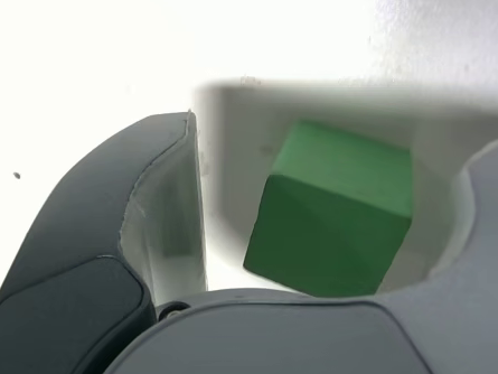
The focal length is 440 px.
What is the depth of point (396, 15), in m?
0.128
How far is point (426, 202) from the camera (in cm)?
15.0
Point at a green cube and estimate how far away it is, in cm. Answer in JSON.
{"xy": [332, 224], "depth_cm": 12.7}
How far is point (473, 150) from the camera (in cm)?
13.6
